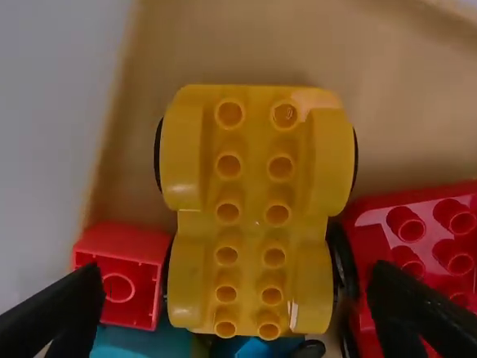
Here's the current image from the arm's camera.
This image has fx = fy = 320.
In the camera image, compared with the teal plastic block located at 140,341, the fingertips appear higher.
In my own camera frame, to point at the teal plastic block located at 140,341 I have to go down.
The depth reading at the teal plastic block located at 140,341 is 118 mm.
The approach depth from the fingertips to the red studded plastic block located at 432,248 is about 18 mm.
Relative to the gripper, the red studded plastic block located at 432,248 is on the right.
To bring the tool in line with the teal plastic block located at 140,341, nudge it left.
